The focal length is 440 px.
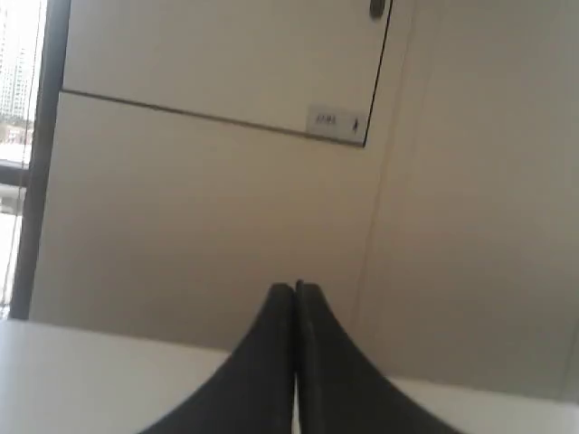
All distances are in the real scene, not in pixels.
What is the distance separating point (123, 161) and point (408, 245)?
1.761 ft

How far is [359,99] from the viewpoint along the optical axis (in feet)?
2.61

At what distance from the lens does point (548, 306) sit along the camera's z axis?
83.9 centimetres

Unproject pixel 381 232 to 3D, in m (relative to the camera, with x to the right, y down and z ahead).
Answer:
(0.171, 0.066, 0.815)

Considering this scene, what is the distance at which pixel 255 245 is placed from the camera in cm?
81.1

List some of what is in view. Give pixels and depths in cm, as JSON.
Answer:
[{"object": "small label", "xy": [333, 120], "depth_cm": 79.7}]

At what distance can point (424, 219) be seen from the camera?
817 mm

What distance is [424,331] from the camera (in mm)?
826

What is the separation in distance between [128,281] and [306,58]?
0.51 meters

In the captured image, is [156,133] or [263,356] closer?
[263,356]

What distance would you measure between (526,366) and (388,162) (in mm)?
462

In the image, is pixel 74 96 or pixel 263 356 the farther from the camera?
pixel 74 96

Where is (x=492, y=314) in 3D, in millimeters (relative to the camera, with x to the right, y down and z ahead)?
(379, 217, 832)

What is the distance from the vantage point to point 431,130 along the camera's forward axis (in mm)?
805

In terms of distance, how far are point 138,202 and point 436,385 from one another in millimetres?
581

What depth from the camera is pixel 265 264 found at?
0.81m

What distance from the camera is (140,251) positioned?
0.81 meters
